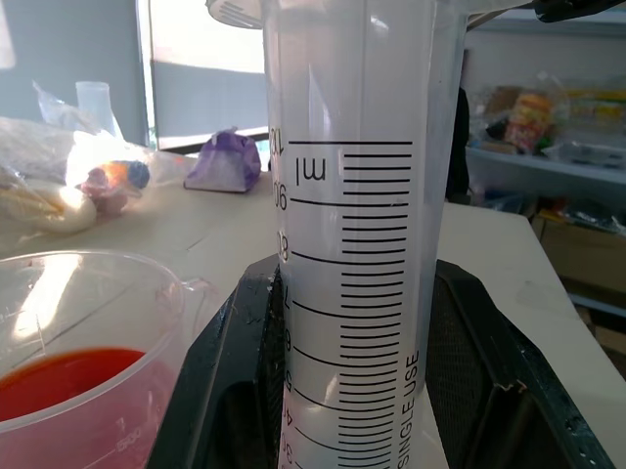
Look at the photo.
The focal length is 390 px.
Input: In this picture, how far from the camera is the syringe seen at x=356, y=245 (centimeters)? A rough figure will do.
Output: I'd estimate 7 centimeters.
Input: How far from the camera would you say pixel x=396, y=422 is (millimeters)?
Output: It's roughly 84 millimeters from the lens.
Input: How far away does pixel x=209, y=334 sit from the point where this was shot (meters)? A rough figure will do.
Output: Close to 0.07 meters.
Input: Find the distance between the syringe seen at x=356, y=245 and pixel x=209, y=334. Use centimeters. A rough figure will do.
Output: ~3 centimeters
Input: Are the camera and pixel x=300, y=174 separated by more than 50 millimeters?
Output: Yes
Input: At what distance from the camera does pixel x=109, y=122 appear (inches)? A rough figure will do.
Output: Approximately 25 inches.
